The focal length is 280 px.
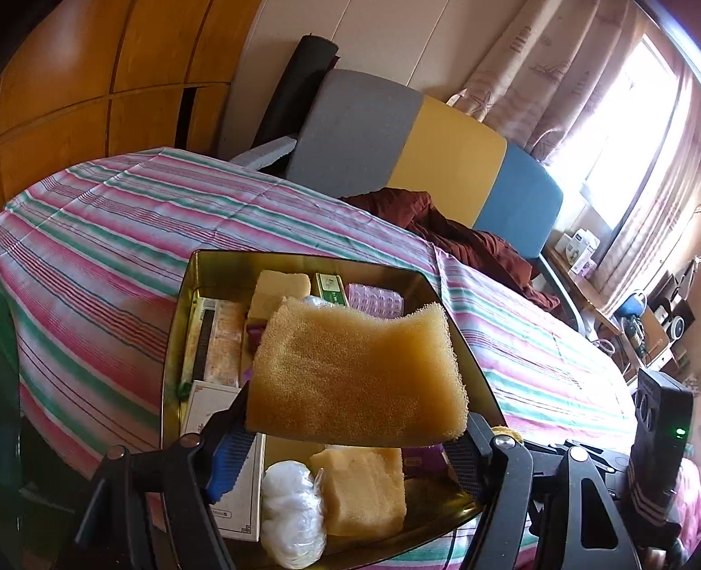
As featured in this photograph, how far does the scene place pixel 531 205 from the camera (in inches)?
38.19

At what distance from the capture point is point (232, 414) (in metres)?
0.084

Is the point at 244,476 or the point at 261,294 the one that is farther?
the point at 261,294

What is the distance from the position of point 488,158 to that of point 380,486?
3.695 feet

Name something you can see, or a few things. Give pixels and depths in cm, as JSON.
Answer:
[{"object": "large tan sponge", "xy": [353, 373], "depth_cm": 9.0}, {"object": "gold metal tin", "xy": [176, 319], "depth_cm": 18.5}]

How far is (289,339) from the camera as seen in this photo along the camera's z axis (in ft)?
0.314

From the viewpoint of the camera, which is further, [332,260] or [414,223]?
[414,223]

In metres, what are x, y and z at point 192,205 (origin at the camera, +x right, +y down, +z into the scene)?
(-0.259, -0.136, 0.394)

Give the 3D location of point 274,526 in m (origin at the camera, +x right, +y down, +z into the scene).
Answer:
(-0.045, 0.139, 0.112)

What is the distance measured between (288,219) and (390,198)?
317mm

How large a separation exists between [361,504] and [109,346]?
0.834ft

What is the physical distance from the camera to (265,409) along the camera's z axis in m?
0.079

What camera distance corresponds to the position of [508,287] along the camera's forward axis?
0.642 metres

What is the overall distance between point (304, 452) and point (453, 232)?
2.110 ft

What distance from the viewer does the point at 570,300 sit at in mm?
828

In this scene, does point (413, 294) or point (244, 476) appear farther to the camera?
point (413, 294)

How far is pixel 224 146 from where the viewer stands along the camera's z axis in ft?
4.022

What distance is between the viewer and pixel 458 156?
3.040ft
